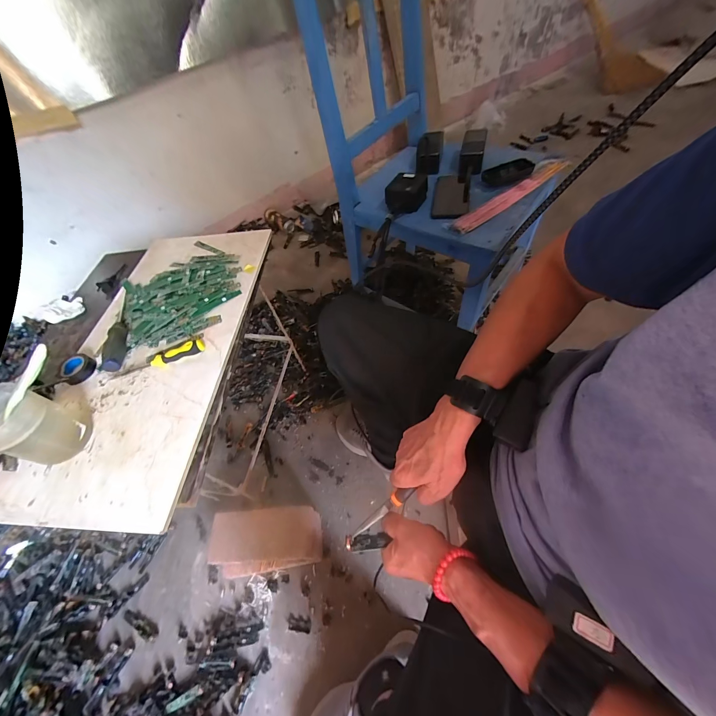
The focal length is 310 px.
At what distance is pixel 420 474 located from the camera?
34.1 cm

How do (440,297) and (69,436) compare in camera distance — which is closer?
(69,436)

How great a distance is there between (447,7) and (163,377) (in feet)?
3.744

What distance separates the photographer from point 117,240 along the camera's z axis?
44.53 inches

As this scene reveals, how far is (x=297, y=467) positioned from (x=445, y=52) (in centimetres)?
132.2

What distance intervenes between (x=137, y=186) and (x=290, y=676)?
56.40 inches

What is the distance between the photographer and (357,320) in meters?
0.462

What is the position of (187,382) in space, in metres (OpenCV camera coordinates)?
(-0.262, 0.037, 0.473)

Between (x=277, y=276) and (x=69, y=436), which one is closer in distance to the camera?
(x=69, y=436)

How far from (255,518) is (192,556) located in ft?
0.705

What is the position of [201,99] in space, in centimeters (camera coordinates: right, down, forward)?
(-49.3, -81.7, 97.4)

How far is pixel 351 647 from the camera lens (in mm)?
603

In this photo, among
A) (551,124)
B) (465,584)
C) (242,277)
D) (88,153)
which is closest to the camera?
(465,584)

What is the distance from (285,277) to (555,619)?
1.180 m

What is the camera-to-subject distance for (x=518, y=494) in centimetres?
29.9

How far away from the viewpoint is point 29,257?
40.11 inches

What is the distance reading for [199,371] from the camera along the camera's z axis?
47.8 cm

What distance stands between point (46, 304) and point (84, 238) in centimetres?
29.1

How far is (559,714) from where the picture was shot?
0.218 meters

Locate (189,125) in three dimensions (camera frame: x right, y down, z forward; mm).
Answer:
(-553, -763, 1011)

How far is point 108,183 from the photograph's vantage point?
1013 mm

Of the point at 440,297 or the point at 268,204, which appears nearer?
the point at 440,297

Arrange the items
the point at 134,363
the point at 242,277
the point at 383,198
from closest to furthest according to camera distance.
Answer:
1. the point at 134,363
2. the point at 242,277
3. the point at 383,198
